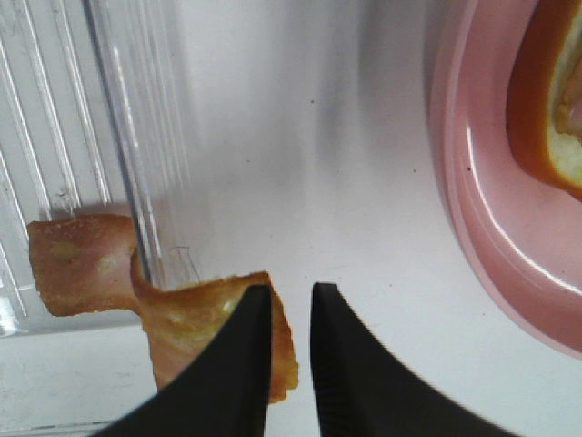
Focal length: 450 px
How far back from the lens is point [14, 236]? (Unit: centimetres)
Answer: ~17.0 cm
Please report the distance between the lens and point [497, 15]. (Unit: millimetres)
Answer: ~143 mm
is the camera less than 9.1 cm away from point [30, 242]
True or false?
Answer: false
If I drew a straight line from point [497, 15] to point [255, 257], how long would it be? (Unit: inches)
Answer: ~4.7 in
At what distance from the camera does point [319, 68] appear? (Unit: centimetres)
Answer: ~15.5 cm
